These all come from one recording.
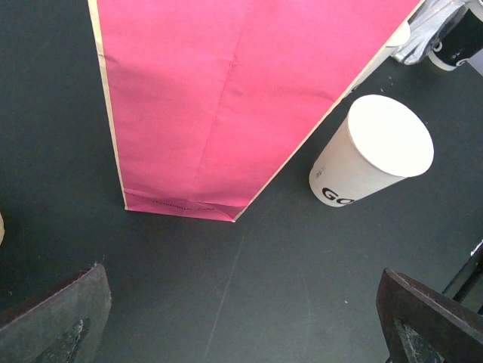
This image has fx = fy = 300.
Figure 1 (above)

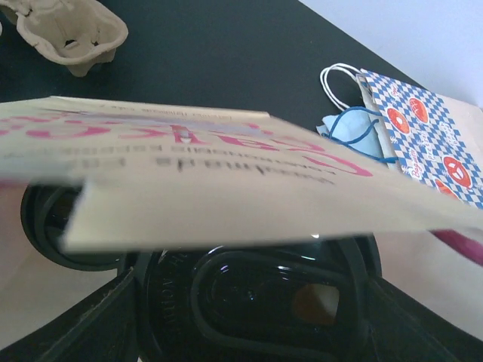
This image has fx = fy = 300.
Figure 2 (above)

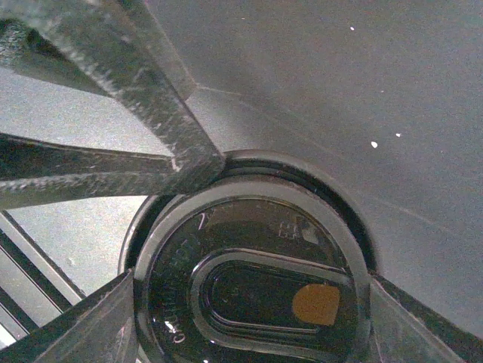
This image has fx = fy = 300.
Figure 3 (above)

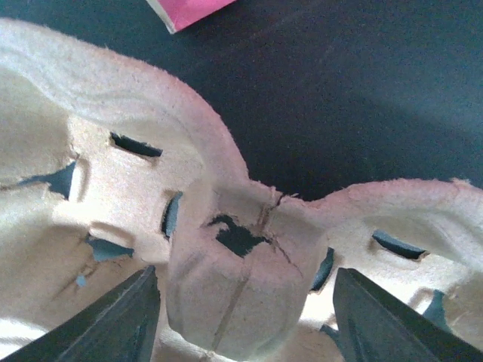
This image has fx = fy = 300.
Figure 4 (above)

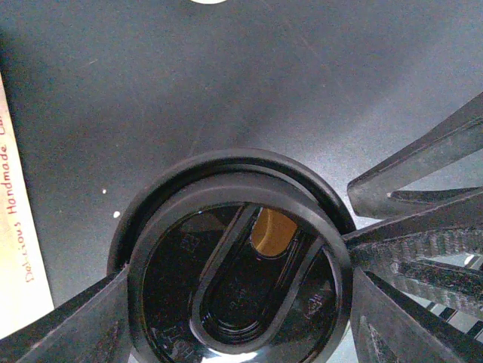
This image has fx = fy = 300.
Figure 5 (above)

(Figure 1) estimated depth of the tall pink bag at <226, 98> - 0.144 meters
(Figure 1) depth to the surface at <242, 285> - 0.287 meters
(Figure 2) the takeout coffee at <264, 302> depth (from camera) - 0.093 meters
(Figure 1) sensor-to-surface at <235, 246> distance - 0.301 meters
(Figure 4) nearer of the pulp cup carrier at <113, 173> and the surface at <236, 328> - the surface at <236, 328>
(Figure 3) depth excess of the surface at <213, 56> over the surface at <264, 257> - 0.116 meters
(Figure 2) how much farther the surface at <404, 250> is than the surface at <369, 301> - 0.285 meters
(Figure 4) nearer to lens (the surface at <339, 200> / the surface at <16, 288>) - the surface at <339, 200>
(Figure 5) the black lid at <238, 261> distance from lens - 0.090 meters
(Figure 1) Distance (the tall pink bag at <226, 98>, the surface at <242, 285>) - 0.200 meters
